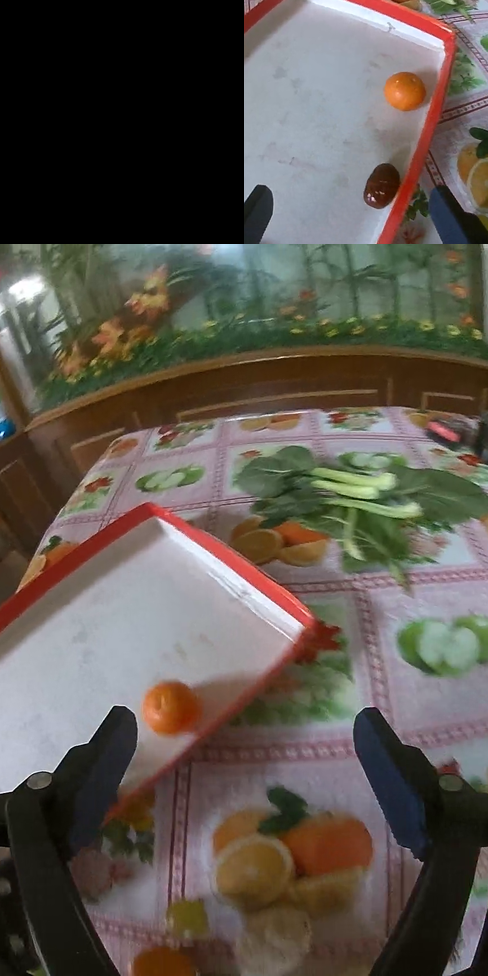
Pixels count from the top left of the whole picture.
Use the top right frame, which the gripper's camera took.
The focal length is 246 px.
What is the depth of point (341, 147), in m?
0.183
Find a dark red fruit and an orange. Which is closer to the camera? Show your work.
Dark red fruit: at (382, 186), depth ≈ 15.3 cm
Orange: at (404, 95), depth ≈ 18.4 cm
Comparison: 15.3 < 18.4
Closer to the camera: dark red fruit
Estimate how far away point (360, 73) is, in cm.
22.1
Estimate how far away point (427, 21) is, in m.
0.232
